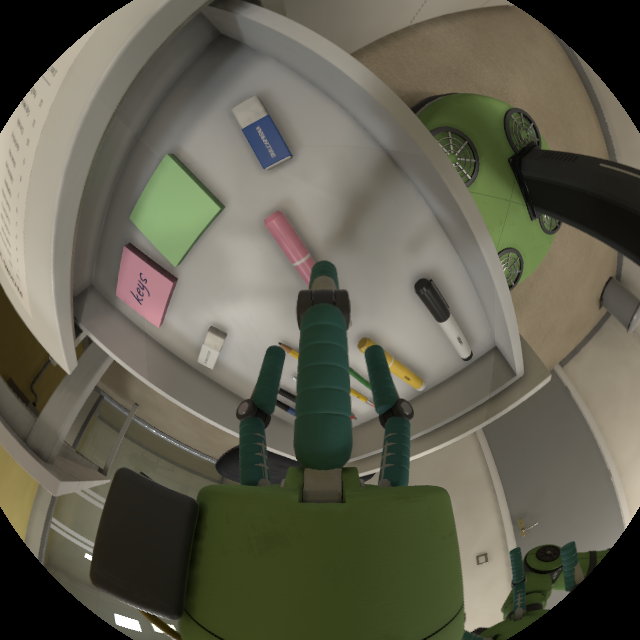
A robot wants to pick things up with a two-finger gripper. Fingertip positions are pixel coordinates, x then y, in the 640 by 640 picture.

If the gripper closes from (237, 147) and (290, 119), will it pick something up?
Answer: Yes

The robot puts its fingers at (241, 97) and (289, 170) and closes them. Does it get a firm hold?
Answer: Yes

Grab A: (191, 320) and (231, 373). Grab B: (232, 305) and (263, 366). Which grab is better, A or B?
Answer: A

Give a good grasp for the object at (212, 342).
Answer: [[196, 338], [228, 354]]

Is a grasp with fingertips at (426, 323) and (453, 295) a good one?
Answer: Yes

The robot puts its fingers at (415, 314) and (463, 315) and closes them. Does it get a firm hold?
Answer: No

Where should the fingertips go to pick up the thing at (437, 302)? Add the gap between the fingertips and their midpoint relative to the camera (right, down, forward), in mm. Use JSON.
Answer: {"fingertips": [[433, 333], [460, 313]], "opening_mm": 38, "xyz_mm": [139, 3, 216]}

